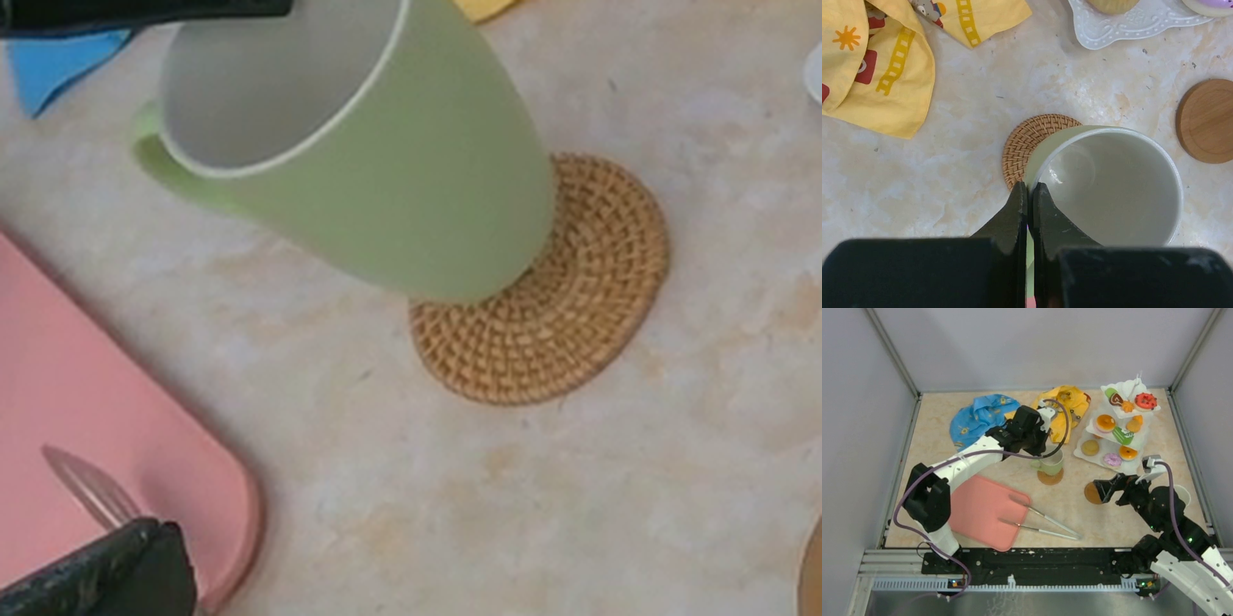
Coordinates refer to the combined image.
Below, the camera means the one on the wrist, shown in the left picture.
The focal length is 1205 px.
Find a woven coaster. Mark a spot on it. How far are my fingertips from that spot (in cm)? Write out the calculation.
Where the fingertips would meet: at (544, 538), depth ~ 14.9 cm
Woven coaster: at (551, 306), depth ~ 41.8 cm
Forward = object depth - fingertip depth = 41.8 - 14.9 = 26.9 cm
Right of the fingertips ~ -0.5 cm
Down from the fingertips ~ -4.3 cm
Total distance = sqrt(forward**2 + right**2 + down**2) = sqrt(26.9**2 + (-0.5)**2 + (-4.3)**2) = 27.2 cm
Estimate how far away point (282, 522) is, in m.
0.436
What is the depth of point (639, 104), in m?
0.445
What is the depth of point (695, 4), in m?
0.453
